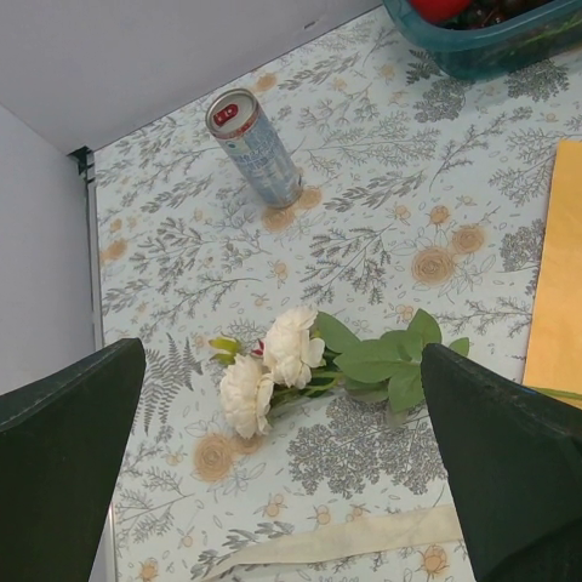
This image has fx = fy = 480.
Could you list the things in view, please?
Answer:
A drink can, white flowers with green leaves, a teal container, a yellow-orange flat item, a pale strip, a patterned surface and two dark gripper fingers.
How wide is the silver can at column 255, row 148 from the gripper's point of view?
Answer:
2.0 in
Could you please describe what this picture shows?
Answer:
A gripper's two dark fingers reach over a surface with a botanical print, where artificial-looking white flowers with green leaves lie near a drink can, a pale ribbon-like strip, a yellow-orange flat item and a teal container.
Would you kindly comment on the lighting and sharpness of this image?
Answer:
The lighting is fairly soft and even, and the image is reasonably clear though slightly soft.
